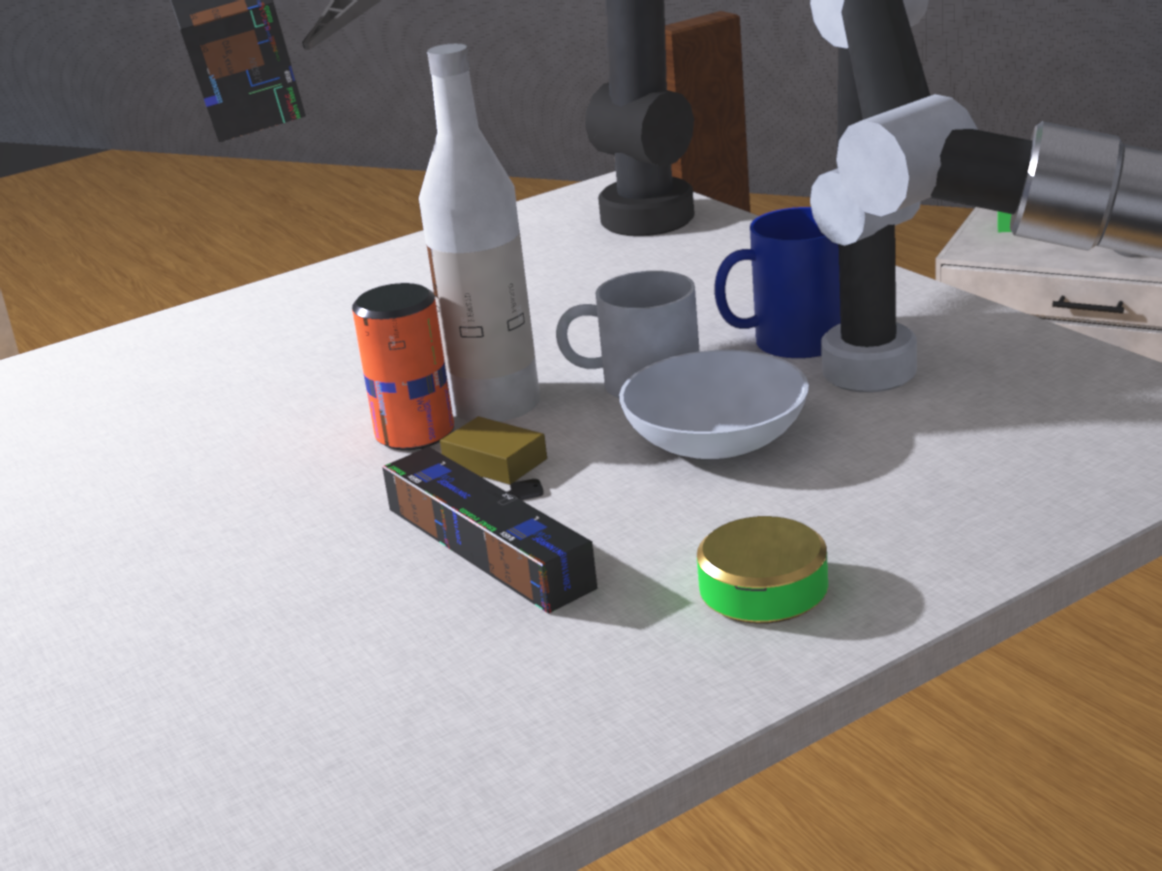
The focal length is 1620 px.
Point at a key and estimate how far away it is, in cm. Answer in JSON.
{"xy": [527, 489], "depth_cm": 122.1}
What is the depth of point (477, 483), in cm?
116.3
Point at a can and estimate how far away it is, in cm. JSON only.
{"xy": [762, 569], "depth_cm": 103.2}
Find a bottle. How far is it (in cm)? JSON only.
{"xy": [475, 256], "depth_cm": 126.9}
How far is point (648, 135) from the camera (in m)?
1.634
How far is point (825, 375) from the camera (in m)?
1.337
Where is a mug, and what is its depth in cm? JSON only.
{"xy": [636, 327], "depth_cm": 131.0}
